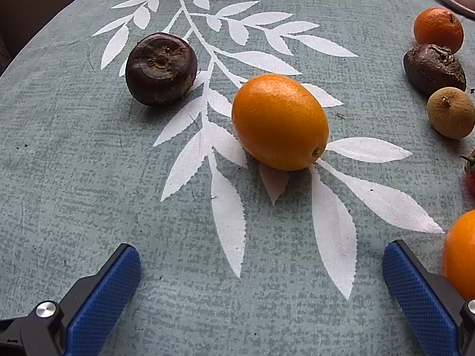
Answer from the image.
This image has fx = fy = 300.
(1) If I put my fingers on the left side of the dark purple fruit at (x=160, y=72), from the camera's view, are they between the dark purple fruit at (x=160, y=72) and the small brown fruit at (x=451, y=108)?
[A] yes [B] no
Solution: [B] no
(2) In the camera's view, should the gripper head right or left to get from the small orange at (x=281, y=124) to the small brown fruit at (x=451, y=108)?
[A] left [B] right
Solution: [B] right
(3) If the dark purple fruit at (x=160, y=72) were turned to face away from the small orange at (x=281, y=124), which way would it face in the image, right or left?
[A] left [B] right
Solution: [A] left
